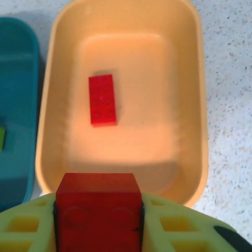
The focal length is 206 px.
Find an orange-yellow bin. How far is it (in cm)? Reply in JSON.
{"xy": [148, 68], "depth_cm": 27.5}
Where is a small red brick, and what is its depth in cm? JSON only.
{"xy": [98, 205], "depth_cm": 7.2}
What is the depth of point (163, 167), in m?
0.247
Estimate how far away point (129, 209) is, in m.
0.070
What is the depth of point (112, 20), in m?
0.265
